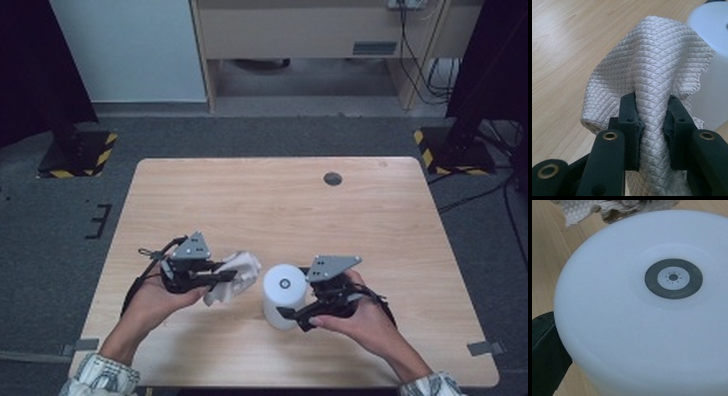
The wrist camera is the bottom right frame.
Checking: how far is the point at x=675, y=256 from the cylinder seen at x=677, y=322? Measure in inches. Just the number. 0.9
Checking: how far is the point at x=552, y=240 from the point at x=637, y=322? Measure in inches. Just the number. 11.1
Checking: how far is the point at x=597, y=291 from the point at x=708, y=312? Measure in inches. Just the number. 1.2
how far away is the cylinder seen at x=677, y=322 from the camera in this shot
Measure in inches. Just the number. 2.3
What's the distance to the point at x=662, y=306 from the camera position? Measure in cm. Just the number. 6.3
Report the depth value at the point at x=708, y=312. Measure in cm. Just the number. 6.0
